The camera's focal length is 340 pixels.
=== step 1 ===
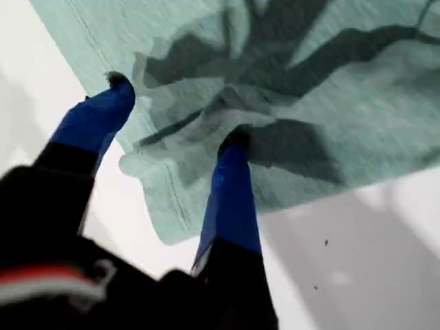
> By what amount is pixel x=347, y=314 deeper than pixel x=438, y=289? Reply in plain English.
Roughly 32 mm farther from the camera.
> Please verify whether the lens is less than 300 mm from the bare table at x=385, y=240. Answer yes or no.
yes
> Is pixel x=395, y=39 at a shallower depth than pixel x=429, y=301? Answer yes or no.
yes
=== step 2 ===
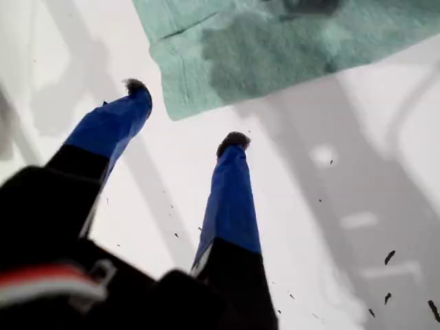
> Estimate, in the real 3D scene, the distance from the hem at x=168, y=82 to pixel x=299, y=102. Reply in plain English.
Straight line: 94 mm.
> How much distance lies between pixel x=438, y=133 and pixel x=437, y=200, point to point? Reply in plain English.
Estimated: 39 mm.
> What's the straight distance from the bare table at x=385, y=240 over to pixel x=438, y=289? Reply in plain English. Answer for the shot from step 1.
They're about 32 mm apart.
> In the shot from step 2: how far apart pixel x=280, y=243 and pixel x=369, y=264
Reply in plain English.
Straight line: 60 mm.
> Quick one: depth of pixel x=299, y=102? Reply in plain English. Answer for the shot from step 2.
The camera is 196 mm from pixel x=299, y=102.
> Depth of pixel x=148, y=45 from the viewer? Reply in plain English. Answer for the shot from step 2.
Estimated at 234 mm.
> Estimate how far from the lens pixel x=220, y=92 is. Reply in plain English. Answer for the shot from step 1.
Depth: 143 mm.
